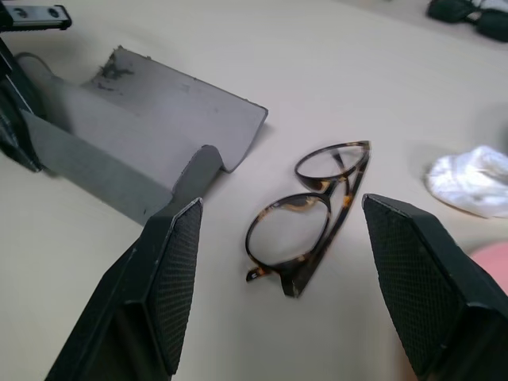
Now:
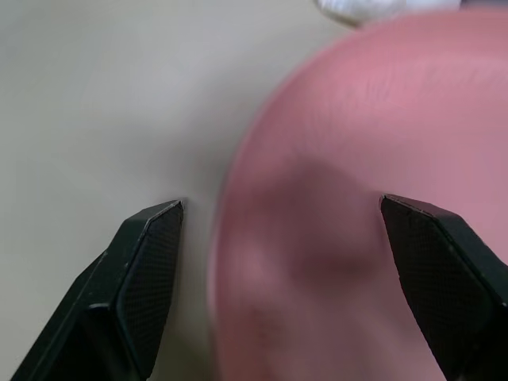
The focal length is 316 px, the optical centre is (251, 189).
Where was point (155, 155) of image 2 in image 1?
[331, 315]
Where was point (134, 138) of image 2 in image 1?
[312, 297]
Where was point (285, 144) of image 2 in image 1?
hidden
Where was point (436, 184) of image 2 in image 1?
out of view
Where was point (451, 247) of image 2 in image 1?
on the gripper
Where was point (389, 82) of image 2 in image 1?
out of view
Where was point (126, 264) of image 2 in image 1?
on the gripper
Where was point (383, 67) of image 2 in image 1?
out of view
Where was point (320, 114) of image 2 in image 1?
hidden
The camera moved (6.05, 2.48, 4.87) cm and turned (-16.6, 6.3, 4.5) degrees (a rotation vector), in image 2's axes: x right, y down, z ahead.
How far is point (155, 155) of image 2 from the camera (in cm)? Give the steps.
In image 1: (331, 315)
Lens distortion: small
Corrected for the turn = (331, 315) rotated by (16.6, -6.3, -4.5) degrees = (296, 211)
Disparity in x = 296 - 155 = 141 px
Pixels from centre = 296 - 251 = 45 px
Depth = (focal length × move right - pixels from centre × move ahead) / disparity = (316 × 6.05 - 45 × 4.87) / 141 = (1911.8 - 219.15) / 141 = 1692.65 / 141 = 12.0 cm
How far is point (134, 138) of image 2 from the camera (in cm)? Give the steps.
In image 1: (312, 297)
Lens distortion: small
Corrected for the turn = (312, 297) rotated by (16.6, -6.3, -4.5) degrees = (278, 197)
Disparity in x = 278 - 134 = 144 px
Pixels from centre = 278 - 251 = 27 px
Depth = (focal length × move right - pixels from centre × move ahead) / disparity = (316 × 6.05 - 27 × 4.87) / 144 = (1911.8 - 131.49) / 144 = 1780.31 / 144 = 12.4 cm
